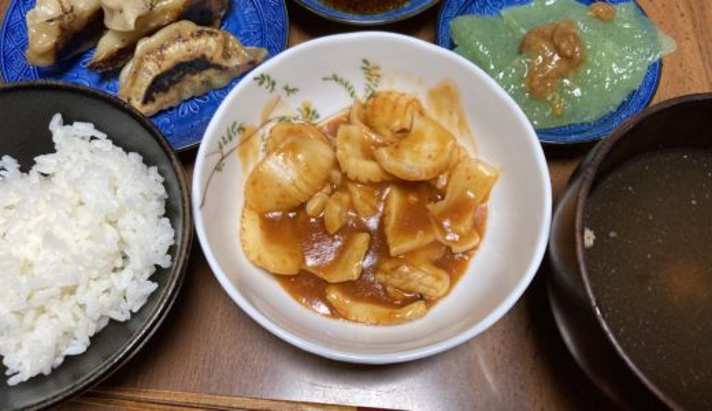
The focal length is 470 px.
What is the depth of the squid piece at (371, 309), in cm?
19.3
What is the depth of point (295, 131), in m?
0.217
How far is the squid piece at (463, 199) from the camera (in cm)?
20.9
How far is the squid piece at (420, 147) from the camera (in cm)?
20.4
